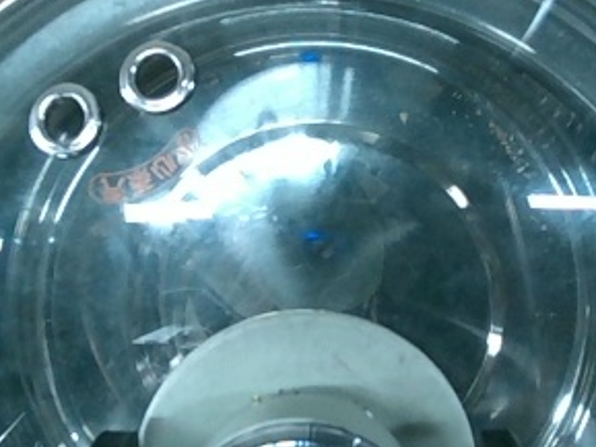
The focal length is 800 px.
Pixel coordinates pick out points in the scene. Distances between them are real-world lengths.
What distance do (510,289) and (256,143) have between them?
0.064m

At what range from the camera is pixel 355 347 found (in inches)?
6.06

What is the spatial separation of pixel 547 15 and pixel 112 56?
0.086 meters

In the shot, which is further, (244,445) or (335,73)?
(335,73)

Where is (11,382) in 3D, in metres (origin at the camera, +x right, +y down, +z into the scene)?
(-0.063, 0.035, 0.183)

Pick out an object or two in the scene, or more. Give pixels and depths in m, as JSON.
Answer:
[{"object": "lid", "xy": [310, 196], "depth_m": 0.170}]

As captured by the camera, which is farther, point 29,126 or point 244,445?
point 29,126

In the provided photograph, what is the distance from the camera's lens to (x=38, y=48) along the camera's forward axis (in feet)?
0.532

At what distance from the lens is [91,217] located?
172 millimetres

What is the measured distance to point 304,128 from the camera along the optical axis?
16.6 centimetres

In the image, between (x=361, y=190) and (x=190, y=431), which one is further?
(x=361, y=190)

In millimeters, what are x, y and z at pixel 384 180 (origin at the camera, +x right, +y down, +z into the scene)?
(19, -9, 170)

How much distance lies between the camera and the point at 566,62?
15.2 cm

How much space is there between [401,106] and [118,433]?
0.086 meters

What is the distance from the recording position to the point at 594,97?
0.507 feet

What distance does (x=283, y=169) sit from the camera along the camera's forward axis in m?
0.168

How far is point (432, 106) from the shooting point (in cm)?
16.4

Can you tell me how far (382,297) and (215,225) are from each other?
4.0 centimetres
